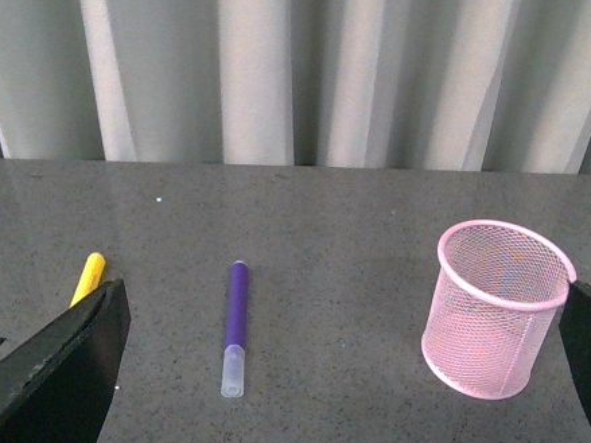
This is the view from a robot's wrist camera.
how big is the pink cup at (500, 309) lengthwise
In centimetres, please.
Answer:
12.3 cm.
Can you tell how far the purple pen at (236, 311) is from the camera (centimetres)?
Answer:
43.2 cm.
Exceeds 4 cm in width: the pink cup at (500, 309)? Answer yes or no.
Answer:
Yes.
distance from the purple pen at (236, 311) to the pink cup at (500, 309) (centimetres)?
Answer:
20.5 cm.
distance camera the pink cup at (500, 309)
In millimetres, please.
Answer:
319 mm.
